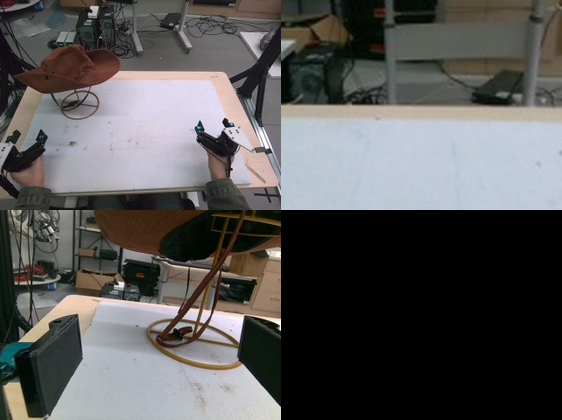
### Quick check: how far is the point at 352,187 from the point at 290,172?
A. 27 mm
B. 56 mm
B

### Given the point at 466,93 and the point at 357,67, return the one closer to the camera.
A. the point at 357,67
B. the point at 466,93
B

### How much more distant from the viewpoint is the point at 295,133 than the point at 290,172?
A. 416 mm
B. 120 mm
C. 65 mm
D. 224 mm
C

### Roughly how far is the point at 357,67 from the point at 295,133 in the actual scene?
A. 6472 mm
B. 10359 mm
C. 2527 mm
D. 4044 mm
C

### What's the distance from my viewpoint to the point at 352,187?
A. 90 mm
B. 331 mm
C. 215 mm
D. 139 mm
B

